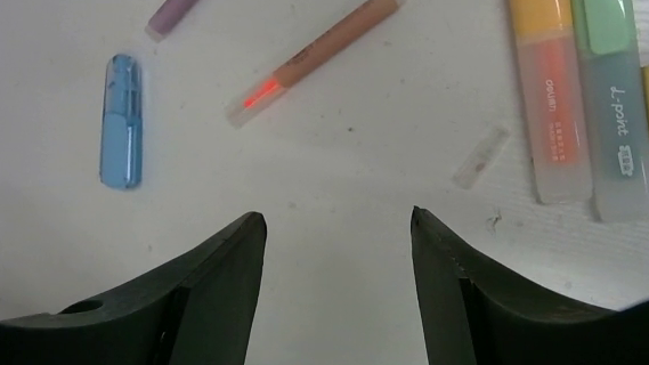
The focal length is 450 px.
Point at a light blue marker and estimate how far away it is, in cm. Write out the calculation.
Location: (121, 121)
Edges: (120, 54), (120, 189)
Apparent size = 189 - 54 = 135 px
True size ≈ 8.5 cm
Depth = focal length · true size / apparent size = 450 · 8.5 / 135 = 28.3 cm
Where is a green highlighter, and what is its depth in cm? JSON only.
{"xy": [613, 79], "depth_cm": 18.7}
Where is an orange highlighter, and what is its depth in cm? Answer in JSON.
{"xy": [545, 56], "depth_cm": 19.3}
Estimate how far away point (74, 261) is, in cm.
32.4
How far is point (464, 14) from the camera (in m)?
0.216
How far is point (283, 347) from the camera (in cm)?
27.3
